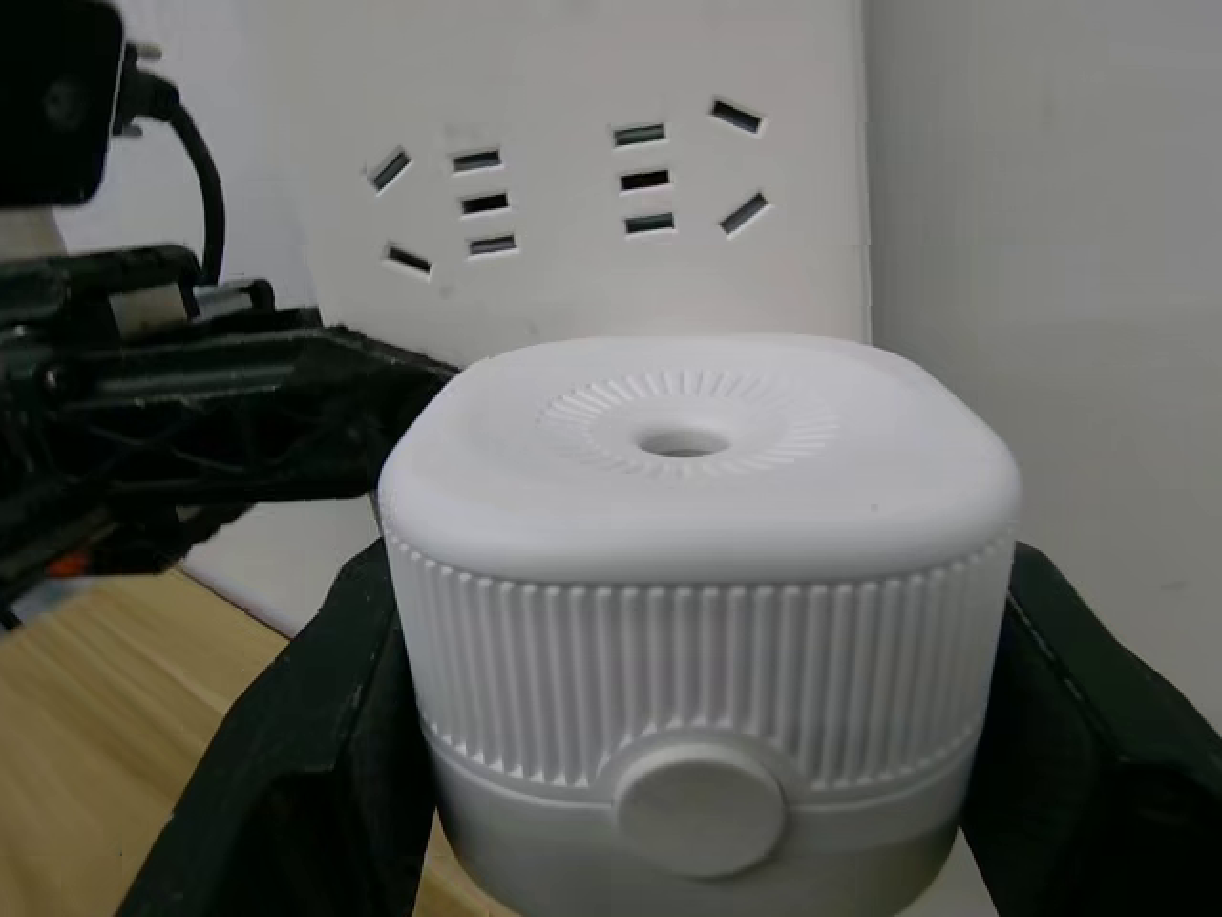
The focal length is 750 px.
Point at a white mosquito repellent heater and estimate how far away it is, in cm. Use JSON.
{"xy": [701, 568], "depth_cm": 5.5}
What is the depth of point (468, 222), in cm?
10.7
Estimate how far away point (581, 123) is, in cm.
10.0
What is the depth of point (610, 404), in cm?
8.2
